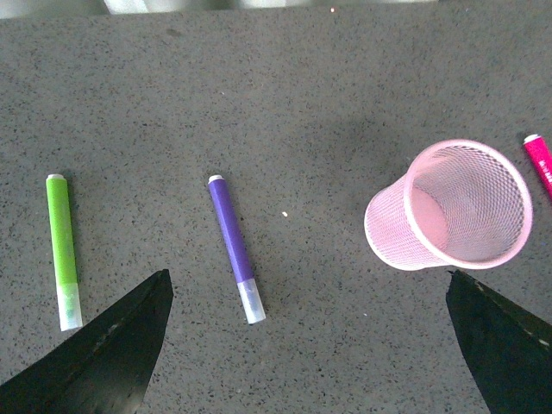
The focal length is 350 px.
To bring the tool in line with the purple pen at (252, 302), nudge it left.
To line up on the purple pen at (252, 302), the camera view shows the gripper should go down.
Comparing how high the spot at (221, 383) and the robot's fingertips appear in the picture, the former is lower.
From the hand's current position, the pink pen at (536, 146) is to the right.
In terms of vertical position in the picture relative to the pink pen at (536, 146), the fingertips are further down.
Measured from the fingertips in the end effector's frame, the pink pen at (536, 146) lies 26.3 cm to the right, 4.9 cm down and 26.4 cm forward.
